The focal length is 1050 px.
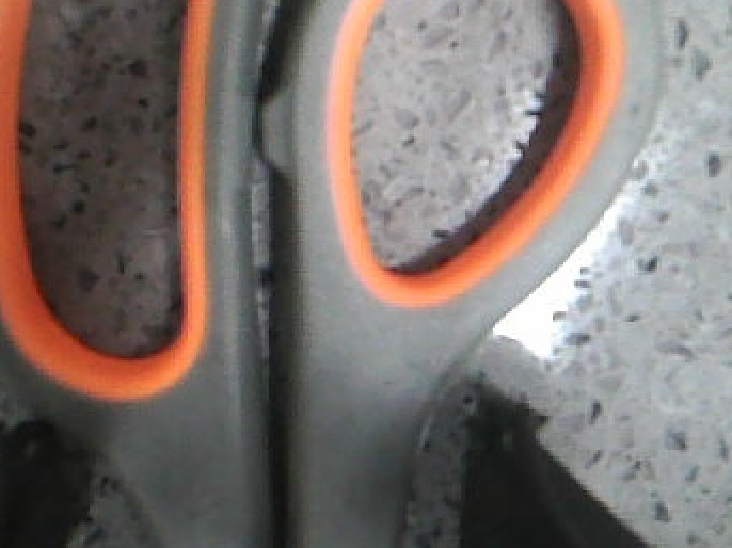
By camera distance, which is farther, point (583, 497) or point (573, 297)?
point (573, 297)

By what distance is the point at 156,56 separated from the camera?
120 millimetres

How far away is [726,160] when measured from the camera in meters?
0.127

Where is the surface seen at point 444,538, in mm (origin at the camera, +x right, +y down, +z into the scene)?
(9, 32, 130)

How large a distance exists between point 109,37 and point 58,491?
0.169 feet

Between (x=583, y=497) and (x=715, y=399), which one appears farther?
(x=715, y=399)

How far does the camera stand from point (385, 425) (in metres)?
0.118

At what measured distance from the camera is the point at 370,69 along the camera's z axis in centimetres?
12.3

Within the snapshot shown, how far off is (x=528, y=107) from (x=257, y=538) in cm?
5.8

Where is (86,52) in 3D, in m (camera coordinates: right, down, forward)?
(-0.033, -0.026, 0.119)

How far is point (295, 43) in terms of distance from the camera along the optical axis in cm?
11.3

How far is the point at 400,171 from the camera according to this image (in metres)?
0.124

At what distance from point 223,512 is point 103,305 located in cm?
2.8

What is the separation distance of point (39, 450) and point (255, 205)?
0.037 metres

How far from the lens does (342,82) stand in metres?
0.113

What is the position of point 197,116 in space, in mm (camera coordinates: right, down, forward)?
(-18, -17, 111)

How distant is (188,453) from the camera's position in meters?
0.117

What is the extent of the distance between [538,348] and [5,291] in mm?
62

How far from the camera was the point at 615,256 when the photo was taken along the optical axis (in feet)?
0.417

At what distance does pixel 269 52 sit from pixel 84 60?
22 millimetres
